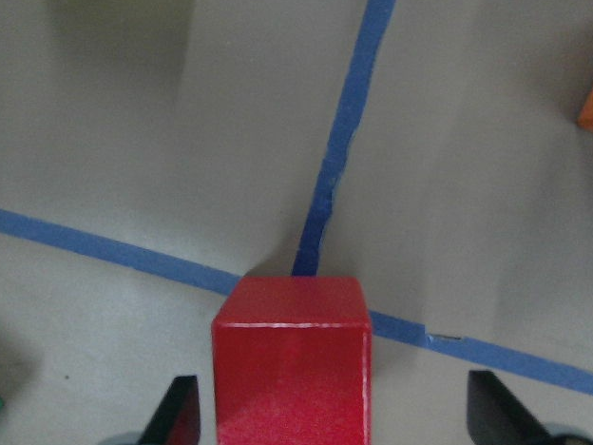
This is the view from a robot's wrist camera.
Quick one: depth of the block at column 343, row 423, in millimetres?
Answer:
138mm
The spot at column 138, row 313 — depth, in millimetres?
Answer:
190mm
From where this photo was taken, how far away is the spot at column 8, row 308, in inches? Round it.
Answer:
8in
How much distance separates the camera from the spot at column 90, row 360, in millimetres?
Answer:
195mm
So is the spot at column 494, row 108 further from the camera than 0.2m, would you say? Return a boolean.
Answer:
false
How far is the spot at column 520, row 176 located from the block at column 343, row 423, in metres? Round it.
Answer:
0.11m
